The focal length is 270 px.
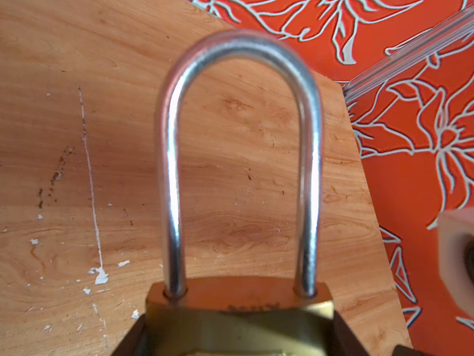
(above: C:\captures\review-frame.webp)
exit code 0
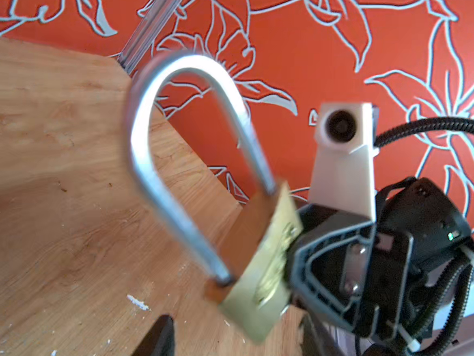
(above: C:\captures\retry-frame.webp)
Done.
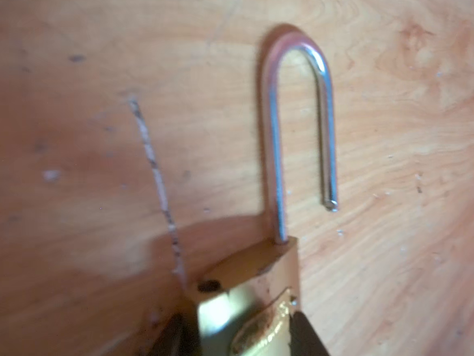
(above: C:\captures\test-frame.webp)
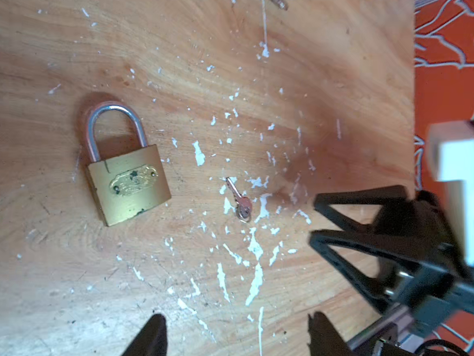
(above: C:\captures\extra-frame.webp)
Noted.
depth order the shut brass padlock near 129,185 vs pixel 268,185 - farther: pixel 268,185
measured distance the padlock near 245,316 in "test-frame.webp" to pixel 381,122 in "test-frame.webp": 15 cm
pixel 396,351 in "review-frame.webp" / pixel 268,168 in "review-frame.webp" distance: 30 cm
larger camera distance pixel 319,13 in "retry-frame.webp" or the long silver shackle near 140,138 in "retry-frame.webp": pixel 319,13 in "retry-frame.webp"
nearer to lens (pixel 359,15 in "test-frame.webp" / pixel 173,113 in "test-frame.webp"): pixel 173,113 in "test-frame.webp"
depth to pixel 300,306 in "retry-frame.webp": 15 cm
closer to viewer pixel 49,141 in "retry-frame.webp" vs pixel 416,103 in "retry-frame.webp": pixel 49,141 in "retry-frame.webp"
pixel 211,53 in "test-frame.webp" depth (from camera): 10 cm
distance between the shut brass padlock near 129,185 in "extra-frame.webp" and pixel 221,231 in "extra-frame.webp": 10 cm
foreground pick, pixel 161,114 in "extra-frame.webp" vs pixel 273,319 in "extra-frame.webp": pixel 161,114 in "extra-frame.webp"
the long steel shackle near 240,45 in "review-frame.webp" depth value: 7 cm
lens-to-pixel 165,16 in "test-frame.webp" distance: 9 cm
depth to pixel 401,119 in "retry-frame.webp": 60 cm
